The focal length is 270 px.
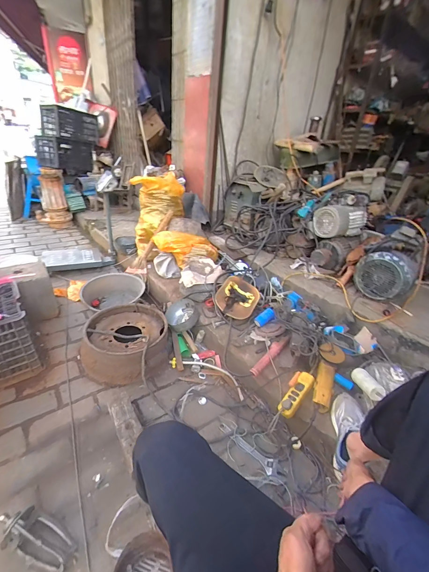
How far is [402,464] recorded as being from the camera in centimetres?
55.7

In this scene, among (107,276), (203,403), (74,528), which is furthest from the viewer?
(107,276)

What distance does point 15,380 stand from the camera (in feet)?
3.927

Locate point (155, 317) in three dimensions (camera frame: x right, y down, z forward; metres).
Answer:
(-0.328, 0.174, 1.495)

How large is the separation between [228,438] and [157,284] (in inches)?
43.19

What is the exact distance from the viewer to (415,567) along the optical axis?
1.136 feet

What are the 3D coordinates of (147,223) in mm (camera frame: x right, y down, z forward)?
(-503, -475, 2022)

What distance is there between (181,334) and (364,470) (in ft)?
3.475

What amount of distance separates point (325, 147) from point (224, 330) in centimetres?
212.3

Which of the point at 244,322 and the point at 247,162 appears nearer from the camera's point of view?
the point at 244,322

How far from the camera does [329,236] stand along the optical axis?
156.8 cm

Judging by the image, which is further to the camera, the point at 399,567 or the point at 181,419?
the point at 181,419

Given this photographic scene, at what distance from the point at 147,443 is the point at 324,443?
743 millimetres

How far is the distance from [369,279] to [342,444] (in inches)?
33.16

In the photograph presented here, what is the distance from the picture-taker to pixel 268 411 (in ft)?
3.820

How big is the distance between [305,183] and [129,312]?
1749 millimetres

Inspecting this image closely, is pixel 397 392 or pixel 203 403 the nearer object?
pixel 397 392

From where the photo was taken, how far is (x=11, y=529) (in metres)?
0.710

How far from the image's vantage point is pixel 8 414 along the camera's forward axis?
1081 millimetres

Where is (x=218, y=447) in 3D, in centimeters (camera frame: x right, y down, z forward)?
(1.7, 61.2, 101.4)

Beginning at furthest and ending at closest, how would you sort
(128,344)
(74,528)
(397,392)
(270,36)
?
(270,36), (128,344), (74,528), (397,392)

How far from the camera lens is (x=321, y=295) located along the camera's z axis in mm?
1498

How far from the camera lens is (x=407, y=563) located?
0.354 metres
